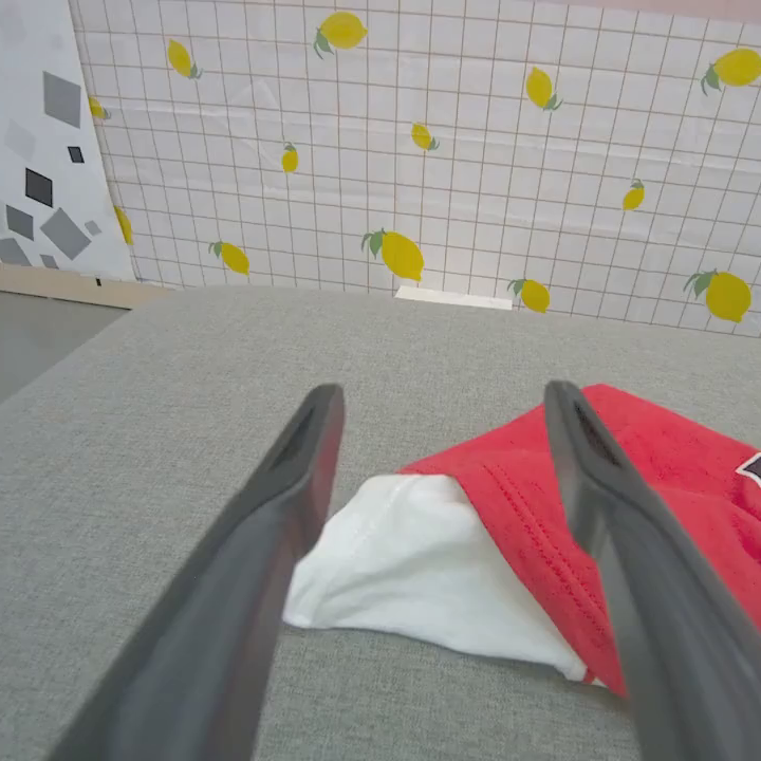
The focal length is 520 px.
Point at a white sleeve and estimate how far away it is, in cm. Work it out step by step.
Pixel: (406, 560)
Edge pixels: (434, 643), (463, 490)
Size in the image = √((463 − 434)² + (643 − 490)²) = 156 px
True size ≈ 5.9 cm
Distance = focal length × true size ÷ size in the image = 520 × 5.9 ÷ 156 = 19.7 cm
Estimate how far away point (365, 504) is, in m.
0.206
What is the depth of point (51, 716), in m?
0.170
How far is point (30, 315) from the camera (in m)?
1.092
